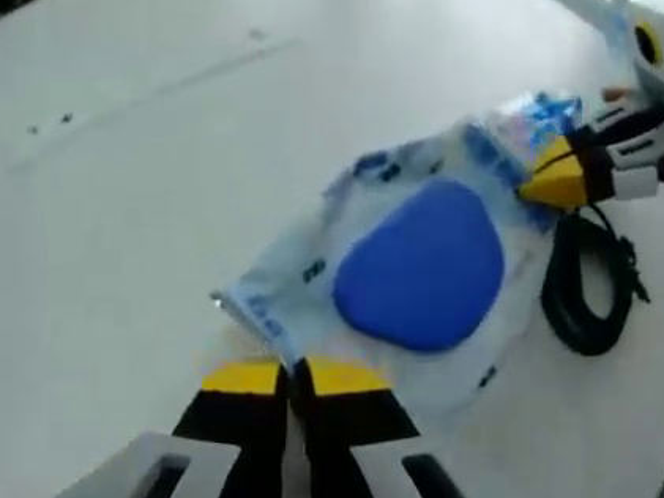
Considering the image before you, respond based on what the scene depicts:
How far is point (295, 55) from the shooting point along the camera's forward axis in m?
0.266

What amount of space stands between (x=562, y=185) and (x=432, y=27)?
0.311 meters

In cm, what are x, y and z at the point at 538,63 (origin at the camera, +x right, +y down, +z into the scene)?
(33.2, -26.9, 38.7)

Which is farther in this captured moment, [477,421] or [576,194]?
[576,194]

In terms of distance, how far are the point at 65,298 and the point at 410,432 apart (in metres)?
0.172

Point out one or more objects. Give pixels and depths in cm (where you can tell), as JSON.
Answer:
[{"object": "round white table", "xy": [89, 193], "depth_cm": 16.7}, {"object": "small blue printed packet", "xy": [527, 126], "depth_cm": 24.1}, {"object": "coiled black cable", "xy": [585, 284]}]

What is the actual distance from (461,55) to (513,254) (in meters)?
0.273

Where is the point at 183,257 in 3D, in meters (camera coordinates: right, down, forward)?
(-0.076, 0.005, 0.161)

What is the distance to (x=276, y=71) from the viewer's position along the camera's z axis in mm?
250

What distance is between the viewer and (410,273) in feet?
0.518

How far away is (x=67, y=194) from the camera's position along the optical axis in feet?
0.534

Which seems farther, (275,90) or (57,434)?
(275,90)

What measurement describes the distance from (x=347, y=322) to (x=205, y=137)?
0.495 feet

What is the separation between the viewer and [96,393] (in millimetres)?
119

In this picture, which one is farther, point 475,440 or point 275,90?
point 275,90

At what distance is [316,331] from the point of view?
135mm

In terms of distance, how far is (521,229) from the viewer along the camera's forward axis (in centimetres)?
19.3

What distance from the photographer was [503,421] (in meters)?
0.146
